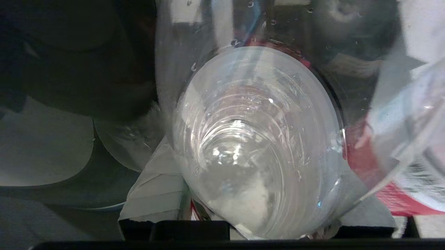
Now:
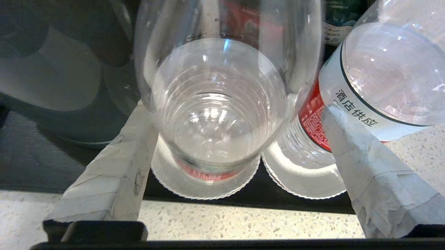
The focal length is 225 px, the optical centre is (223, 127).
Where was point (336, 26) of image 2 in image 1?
[366, 60]
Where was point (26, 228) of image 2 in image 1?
out of view
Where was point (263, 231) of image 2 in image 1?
out of view
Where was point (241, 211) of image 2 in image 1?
out of view
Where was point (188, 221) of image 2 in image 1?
out of view
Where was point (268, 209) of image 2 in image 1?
out of view
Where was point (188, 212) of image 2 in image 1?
out of view
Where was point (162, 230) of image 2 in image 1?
out of view
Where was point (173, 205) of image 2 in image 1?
out of view
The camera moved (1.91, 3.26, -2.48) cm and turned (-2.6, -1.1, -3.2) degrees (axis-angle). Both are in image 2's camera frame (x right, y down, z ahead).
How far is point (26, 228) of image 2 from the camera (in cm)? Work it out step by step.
Same point in image 1: out of view, so can't triangulate
Depth by eye ≈ 17.9 cm
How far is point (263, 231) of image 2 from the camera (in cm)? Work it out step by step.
Same point in image 1: out of view, so can't triangulate
Depth by eye ≈ 19.2 cm
